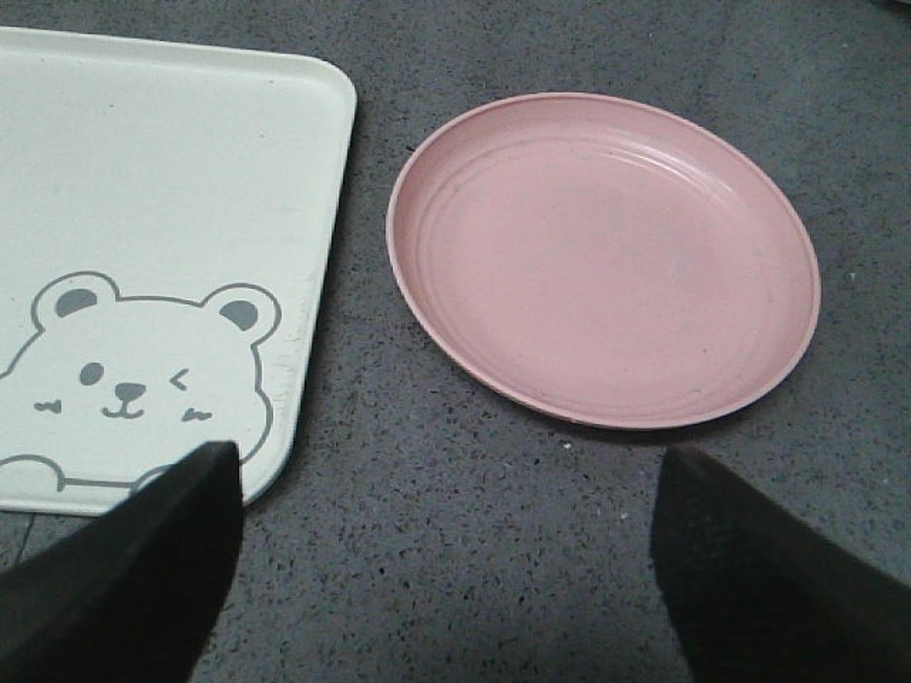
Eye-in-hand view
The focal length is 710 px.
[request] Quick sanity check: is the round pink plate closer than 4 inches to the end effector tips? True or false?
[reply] false
